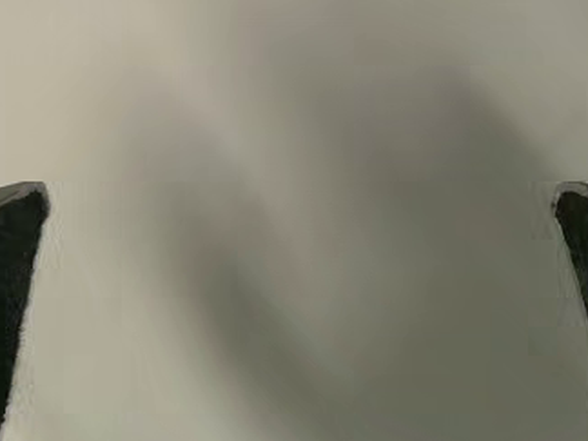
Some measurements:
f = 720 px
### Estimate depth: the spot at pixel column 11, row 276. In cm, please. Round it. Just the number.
8

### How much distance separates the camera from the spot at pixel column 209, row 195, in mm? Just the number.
187

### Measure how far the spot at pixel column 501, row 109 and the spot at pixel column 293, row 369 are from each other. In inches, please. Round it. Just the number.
3

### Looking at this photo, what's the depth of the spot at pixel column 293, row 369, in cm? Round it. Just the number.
18

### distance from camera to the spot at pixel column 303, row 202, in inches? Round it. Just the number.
7

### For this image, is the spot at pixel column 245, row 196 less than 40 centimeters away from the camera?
yes

